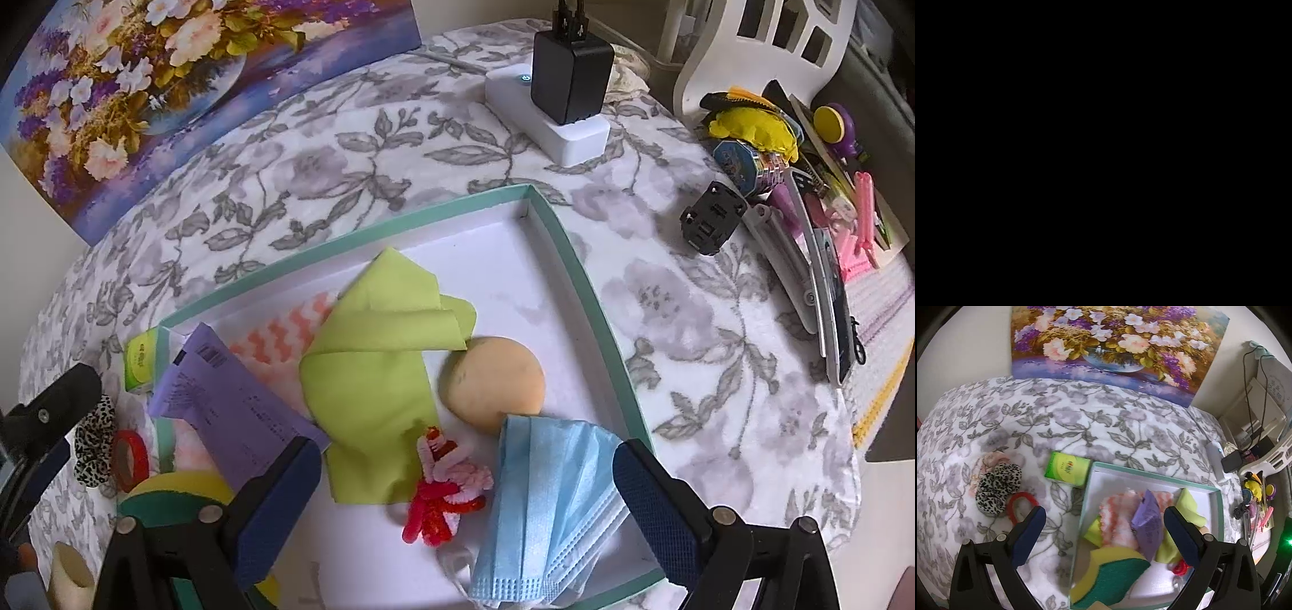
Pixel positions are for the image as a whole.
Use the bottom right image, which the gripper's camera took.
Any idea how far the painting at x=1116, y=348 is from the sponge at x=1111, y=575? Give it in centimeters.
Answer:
45.0 cm
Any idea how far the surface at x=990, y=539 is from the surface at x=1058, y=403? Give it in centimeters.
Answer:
31.7 cm
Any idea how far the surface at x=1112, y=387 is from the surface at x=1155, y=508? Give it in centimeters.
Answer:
34.2 cm
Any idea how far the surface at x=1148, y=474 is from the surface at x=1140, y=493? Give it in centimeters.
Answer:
3.7 cm
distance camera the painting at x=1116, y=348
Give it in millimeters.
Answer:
278 mm
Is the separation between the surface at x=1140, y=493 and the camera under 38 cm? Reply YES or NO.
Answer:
YES
